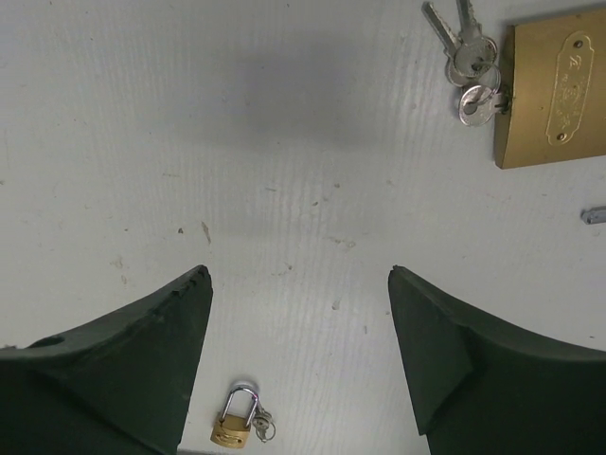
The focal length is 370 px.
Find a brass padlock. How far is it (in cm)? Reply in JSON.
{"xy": [552, 57], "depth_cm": 16.0}
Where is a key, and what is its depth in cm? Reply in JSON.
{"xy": [478, 106], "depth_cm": 17.9}
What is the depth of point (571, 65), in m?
0.161
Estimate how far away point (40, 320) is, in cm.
27.2
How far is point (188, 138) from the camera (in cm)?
20.3
